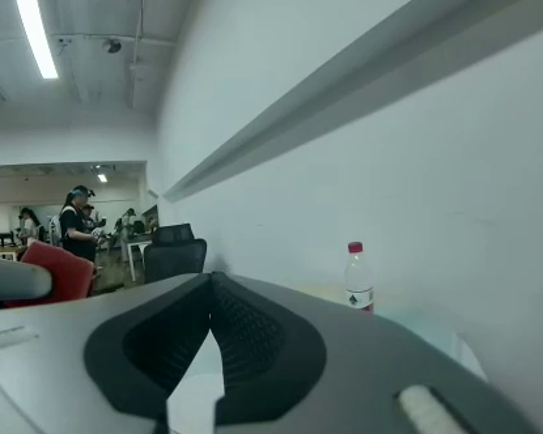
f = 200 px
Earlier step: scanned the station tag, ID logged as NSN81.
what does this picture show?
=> A wide-angle gripper view of a grey table with a bottle by a white wall, and an office-like room with chairs and people behind it.
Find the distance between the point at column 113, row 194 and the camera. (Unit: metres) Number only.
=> 4.01
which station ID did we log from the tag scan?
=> NSN81
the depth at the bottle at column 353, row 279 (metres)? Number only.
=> 0.45
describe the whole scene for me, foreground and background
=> A black gripper reaches over a grey tabletop next to a plain white wall, with a clear, labelled bottle standing near the wall. Behind the table there are black and red chairs, and people are standing in a room further back. A bright strip light is on at the ceiling.
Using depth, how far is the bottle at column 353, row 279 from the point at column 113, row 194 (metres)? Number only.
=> 5.55
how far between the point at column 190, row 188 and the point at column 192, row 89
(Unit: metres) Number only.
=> 1.09
